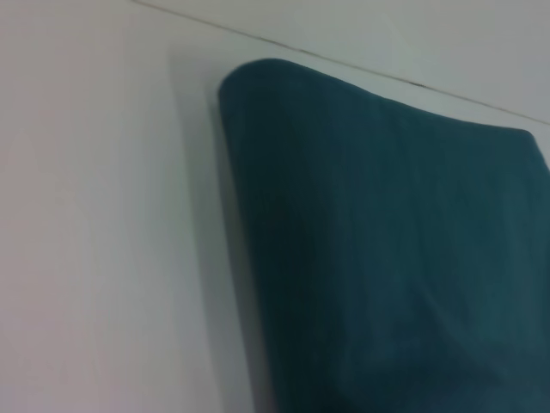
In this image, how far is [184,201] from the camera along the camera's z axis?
238 mm

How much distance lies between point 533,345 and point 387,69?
216 millimetres

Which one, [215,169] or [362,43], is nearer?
[215,169]

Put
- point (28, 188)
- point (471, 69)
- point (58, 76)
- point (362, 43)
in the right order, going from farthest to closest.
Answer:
1. point (471, 69)
2. point (362, 43)
3. point (58, 76)
4. point (28, 188)

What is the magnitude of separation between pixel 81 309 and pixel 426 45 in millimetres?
375

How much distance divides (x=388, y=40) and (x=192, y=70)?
0.202m

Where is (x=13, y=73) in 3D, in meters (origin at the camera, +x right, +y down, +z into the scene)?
(-0.106, -0.057, 0.219)

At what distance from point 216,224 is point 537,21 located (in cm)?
60.8

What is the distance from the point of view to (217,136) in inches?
10.56

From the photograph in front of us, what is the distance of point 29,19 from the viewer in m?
0.237

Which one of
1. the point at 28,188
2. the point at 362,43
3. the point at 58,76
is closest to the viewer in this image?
the point at 28,188

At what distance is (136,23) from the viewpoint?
0.272 metres

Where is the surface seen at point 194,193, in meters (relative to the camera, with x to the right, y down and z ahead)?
(-0.035, -0.008, 0.243)

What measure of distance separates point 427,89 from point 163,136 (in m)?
0.251

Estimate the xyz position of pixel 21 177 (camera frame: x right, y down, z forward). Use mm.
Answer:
(-95, -12, 202)

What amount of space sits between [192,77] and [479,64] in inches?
13.13

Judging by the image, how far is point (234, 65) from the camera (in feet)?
0.986

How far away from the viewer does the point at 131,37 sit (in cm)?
26.6

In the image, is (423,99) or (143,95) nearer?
(143,95)

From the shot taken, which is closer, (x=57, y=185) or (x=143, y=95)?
(x=57, y=185)

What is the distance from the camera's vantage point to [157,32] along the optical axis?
0.911 ft

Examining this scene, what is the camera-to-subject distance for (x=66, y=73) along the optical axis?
0.234 metres

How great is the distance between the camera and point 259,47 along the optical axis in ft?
1.051
